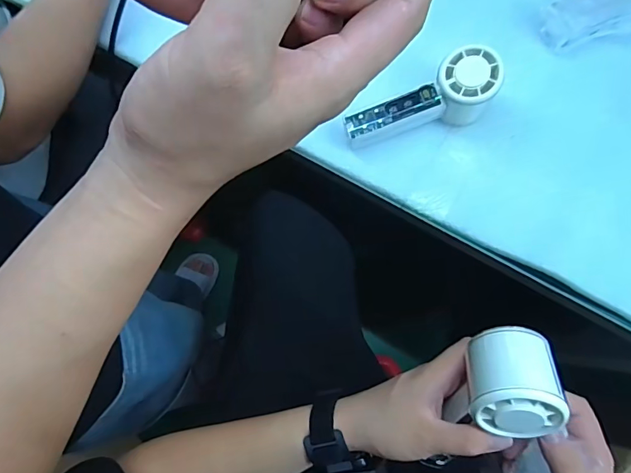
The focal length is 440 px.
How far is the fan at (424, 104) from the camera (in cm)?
45.0
